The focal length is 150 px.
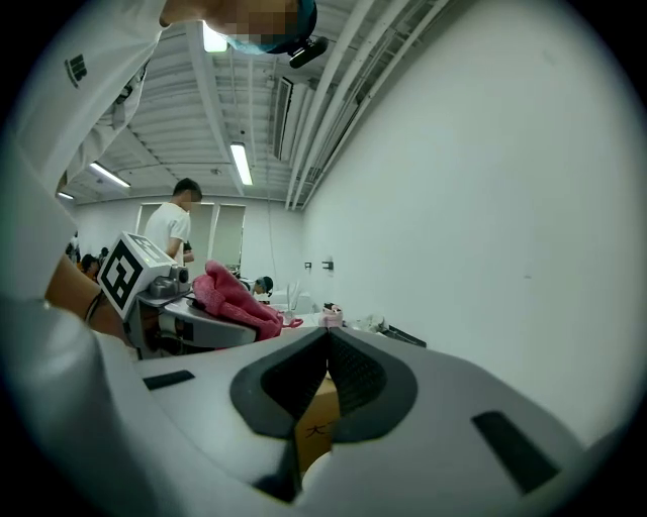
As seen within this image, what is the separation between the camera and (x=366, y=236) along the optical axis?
1.250 metres

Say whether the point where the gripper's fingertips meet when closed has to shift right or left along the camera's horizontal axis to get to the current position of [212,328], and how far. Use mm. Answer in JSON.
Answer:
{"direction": "left", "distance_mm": 102}

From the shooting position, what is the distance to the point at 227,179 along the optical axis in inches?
121.62

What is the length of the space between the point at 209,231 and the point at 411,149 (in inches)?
181.00

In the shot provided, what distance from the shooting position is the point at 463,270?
506 millimetres

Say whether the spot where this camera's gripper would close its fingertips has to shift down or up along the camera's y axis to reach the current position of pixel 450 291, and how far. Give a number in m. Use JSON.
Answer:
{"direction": "down", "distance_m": 0.109}

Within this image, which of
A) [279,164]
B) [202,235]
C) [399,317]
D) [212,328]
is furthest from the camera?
[202,235]

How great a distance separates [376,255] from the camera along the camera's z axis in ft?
3.653

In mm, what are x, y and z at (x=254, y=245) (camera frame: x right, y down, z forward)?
(-1914, -236, 3819)

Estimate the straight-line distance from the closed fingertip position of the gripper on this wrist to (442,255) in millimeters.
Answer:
746

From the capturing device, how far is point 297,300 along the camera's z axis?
89.65 inches

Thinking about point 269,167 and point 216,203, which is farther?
point 216,203

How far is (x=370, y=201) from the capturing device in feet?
3.957

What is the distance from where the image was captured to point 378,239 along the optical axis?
1.094 metres

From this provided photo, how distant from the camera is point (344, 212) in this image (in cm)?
168.2

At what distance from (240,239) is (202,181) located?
183.4 cm

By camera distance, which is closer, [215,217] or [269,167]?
[269,167]

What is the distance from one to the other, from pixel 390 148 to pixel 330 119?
0.835 m

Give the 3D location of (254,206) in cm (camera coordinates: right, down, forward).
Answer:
(-203.9, -136.8, 397.0)

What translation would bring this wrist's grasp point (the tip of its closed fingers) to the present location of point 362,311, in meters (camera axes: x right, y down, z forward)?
(0.316, 0.434, 1.134)

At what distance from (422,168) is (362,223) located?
681mm

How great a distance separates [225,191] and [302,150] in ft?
9.703

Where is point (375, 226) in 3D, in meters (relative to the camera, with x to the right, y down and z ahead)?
(0.380, -0.217, 1.137)

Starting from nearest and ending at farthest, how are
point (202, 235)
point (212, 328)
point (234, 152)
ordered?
point (212, 328) < point (234, 152) < point (202, 235)

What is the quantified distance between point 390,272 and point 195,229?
15.603ft

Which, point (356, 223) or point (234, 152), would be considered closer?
point (356, 223)

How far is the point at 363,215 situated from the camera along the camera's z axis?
130.2 cm
